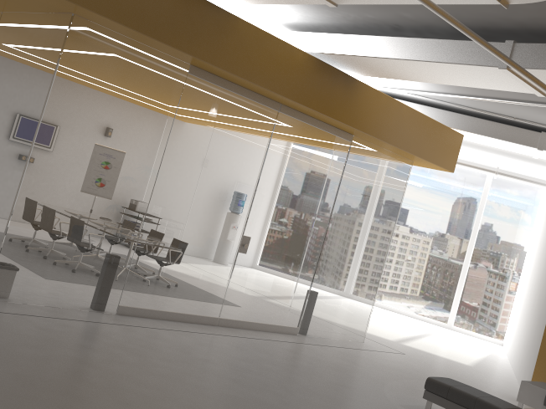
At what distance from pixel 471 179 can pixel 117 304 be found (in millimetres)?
13043

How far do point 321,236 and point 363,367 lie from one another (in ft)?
7.19

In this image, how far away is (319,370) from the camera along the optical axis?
9560 millimetres

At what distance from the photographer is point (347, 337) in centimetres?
1268

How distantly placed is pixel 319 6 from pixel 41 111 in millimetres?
3764

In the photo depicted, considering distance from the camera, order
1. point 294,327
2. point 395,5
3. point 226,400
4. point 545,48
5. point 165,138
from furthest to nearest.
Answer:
point 294,327, point 165,138, point 395,5, point 545,48, point 226,400

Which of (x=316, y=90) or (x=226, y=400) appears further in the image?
(x=316, y=90)

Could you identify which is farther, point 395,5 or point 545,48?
point 395,5

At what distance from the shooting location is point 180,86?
9.36 metres

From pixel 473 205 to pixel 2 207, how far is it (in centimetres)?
1433

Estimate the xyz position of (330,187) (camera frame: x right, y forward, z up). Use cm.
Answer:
(90, 1169, 27)

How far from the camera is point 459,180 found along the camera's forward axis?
20.1 m

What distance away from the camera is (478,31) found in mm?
8673

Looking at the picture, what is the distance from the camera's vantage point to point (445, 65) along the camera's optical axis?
878 centimetres

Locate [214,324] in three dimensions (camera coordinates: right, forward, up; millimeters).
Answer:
(-815, 10564, -1675)

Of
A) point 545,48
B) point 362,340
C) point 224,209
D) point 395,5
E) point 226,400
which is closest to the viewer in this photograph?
point 226,400

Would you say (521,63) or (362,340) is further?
(362,340)

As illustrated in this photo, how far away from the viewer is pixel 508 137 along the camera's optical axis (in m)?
13.2

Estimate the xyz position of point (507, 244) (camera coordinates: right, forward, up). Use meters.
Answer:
(6.20, 19.66, -1.06)

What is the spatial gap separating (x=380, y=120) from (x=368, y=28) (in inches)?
75.7

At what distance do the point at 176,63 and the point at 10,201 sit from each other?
2.62 metres

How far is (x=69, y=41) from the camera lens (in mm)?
8235

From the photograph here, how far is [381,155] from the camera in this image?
488 inches
